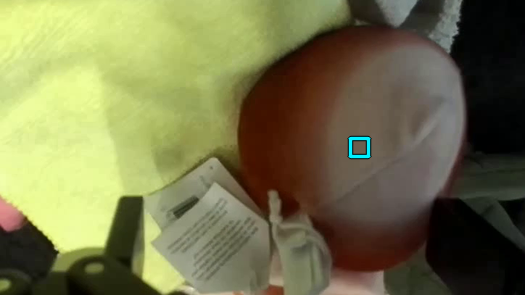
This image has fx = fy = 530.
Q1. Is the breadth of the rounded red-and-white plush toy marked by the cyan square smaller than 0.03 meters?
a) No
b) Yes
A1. a

